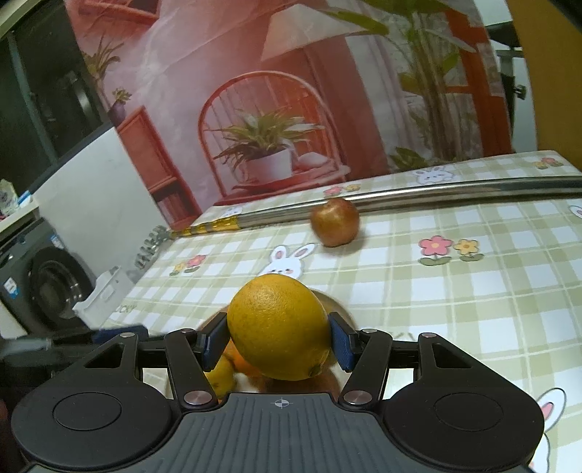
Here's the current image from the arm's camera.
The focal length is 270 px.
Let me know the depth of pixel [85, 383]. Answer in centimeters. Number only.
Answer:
5.0
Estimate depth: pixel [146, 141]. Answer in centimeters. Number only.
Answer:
82.0
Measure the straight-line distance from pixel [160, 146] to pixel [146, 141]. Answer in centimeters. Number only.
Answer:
6.3
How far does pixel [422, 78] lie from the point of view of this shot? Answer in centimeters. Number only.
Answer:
49.7
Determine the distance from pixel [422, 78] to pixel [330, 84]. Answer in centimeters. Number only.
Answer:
23.7
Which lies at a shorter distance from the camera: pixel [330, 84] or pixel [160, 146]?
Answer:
pixel [330, 84]
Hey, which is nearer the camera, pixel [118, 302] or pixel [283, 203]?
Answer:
pixel [283, 203]
